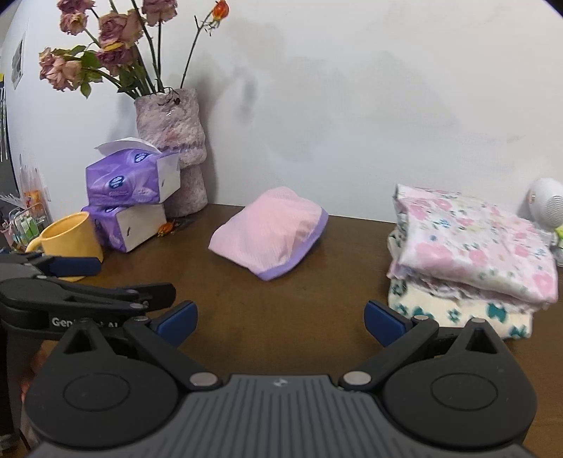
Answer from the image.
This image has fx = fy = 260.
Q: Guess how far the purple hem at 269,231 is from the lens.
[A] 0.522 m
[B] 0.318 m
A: B
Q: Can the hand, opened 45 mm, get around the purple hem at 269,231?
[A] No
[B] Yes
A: A
